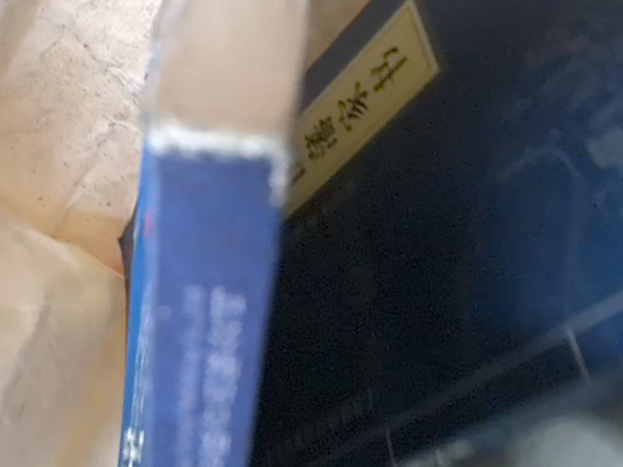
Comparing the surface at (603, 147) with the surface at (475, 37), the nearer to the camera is the surface at (603, 147).
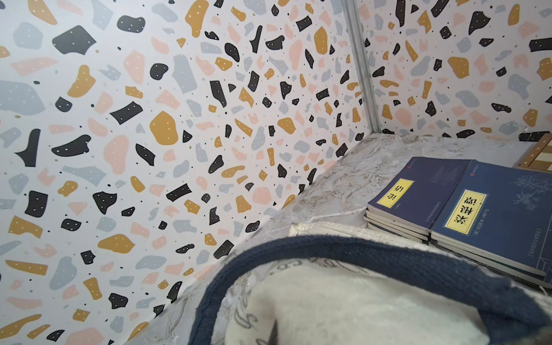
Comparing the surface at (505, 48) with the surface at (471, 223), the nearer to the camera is the surface at (471, 223).
